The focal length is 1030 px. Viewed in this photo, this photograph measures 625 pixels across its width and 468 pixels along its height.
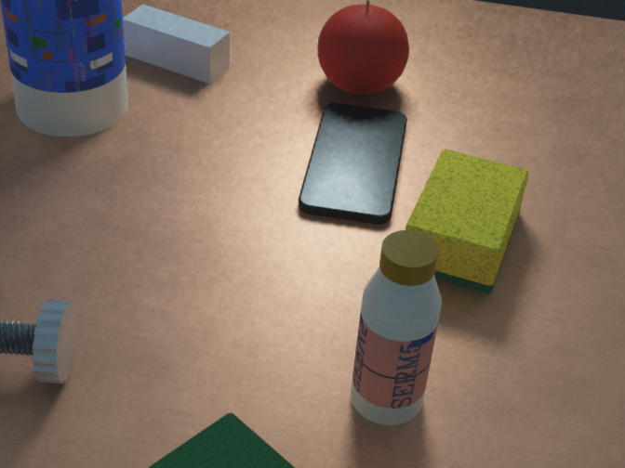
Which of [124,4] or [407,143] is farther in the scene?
[124,4]

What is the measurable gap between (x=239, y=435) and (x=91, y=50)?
1.145 feet

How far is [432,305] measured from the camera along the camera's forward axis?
55.2 cm

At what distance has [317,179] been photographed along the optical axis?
30.16 inches

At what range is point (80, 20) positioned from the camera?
74.5cm

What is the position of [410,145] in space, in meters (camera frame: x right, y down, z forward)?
(0.078, -0.071, 0.822)

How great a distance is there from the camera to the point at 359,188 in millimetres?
761

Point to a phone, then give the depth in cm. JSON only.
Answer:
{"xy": [354, 164], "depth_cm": 78.3}

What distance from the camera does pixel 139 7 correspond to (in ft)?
2.94

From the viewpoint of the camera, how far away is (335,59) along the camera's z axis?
83.7cm

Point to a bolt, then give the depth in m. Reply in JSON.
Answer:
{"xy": [23, 339], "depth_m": 0.597}

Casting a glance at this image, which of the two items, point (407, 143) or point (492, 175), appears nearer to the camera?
point (492, 175)

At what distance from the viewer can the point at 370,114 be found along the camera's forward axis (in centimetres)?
83.7

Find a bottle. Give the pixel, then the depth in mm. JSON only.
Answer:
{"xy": [397, 331], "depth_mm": 552}

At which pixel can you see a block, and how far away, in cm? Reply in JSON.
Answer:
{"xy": [177, 43], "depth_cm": 86.5}

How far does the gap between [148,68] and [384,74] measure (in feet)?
0.67

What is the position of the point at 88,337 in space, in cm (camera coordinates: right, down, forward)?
(-13.8, 6.4, 64.2)

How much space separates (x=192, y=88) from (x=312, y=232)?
0.21 meters

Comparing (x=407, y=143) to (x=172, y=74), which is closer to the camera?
(x=407, y=143)

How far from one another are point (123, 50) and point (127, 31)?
3.50 inches

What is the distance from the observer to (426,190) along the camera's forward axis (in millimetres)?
713
